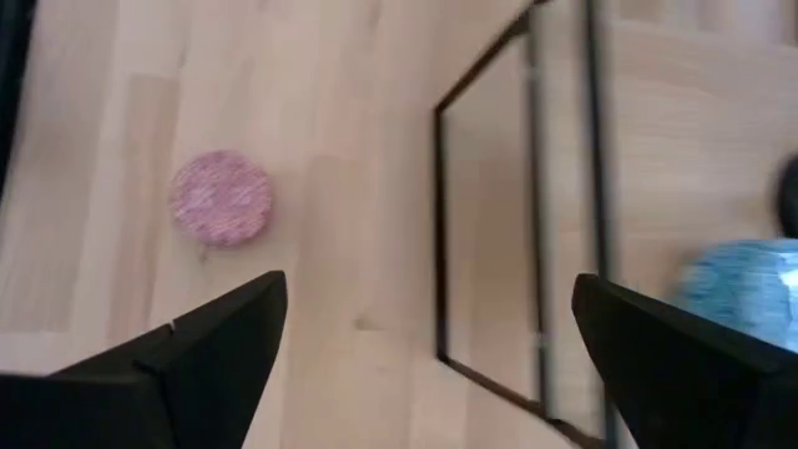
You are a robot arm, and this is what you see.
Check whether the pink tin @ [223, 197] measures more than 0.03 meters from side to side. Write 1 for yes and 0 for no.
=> 1
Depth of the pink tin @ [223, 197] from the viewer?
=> 254 millimeters from the camera.
